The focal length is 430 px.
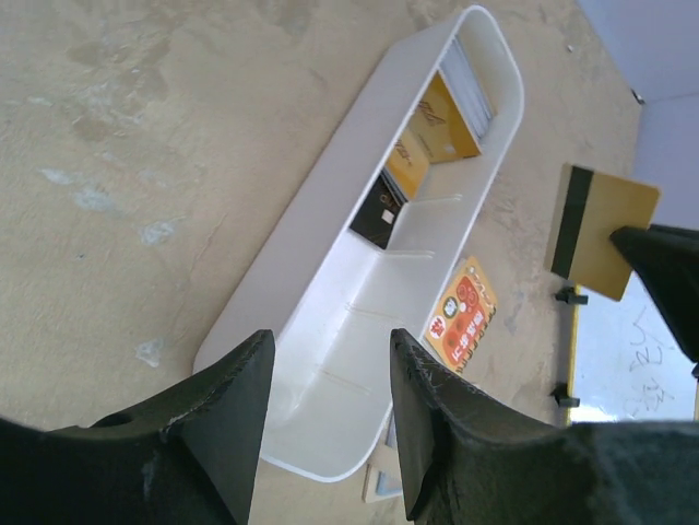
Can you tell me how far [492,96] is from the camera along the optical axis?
355 millimetres

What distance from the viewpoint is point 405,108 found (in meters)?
0.267

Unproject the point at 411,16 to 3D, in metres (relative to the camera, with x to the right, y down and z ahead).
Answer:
(0.050, -0.221, 0.373)

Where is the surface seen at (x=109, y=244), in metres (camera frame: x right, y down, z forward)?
(-0.134, -0.012, 0.231)

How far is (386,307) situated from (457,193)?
110mm

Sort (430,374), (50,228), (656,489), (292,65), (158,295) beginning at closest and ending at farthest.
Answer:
(656,489) → (430,374) → (50,228) → (158,295) → (292,65)

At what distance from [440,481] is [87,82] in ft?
0.822

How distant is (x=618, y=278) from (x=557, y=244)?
0.040 m

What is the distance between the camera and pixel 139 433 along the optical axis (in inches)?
2.36

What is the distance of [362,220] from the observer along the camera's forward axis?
338mm

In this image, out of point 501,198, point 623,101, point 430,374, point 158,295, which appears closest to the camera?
point 430,374

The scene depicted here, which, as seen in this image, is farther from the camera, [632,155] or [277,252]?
[632,155]

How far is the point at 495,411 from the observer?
8.0cm

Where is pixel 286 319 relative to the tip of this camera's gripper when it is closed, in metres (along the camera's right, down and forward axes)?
(-0.026, 0.002, 0.066)

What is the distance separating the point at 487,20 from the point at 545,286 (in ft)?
1.239

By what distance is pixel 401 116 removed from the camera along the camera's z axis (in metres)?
0.263

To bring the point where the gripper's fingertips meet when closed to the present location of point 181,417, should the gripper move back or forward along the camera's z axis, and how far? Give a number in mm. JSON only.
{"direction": "back", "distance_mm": 75}

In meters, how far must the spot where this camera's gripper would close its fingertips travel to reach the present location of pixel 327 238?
0.097

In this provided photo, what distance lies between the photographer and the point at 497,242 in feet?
1.612

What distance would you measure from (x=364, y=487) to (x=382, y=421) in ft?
0.482

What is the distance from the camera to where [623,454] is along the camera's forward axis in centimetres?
3.2

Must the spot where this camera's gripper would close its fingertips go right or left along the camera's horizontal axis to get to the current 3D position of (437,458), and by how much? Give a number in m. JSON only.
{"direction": "right", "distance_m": 0.022}

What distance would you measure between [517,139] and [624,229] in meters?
0.301

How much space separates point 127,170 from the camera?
0.766 feet

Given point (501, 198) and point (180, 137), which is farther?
point (501, 198)

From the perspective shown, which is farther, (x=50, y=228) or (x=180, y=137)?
(x=180, y=137)

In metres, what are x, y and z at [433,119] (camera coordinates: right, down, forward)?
(0.063, -0.118, 0.342)
